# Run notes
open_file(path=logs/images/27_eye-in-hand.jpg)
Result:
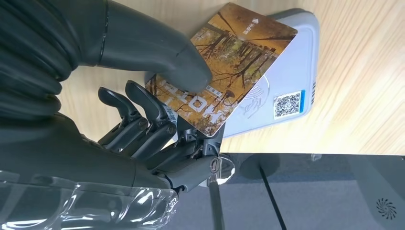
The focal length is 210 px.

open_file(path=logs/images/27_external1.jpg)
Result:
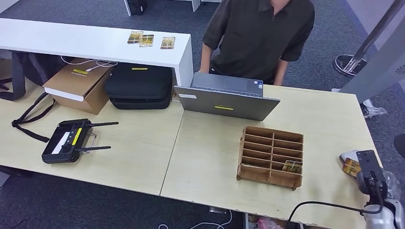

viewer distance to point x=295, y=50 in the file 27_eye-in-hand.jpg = 0.156 m
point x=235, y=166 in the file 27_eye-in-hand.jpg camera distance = 0.991 m
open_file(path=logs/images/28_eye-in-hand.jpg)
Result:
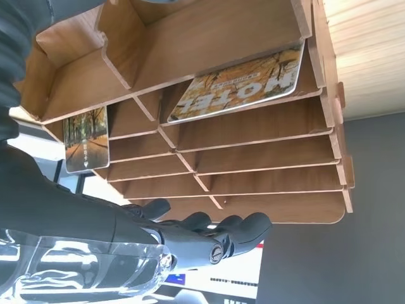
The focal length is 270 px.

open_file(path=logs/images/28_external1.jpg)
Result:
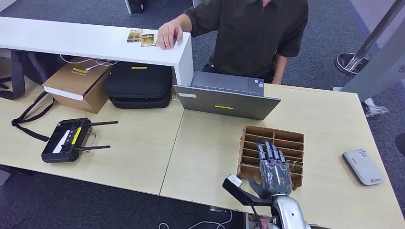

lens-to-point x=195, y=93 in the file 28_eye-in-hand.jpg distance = 0.126 m
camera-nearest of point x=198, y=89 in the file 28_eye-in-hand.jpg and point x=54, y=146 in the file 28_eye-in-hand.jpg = point x=198, y=89 in the file 28_eye-in-hand.jpg
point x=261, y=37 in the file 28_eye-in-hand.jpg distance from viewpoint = 0.124 m
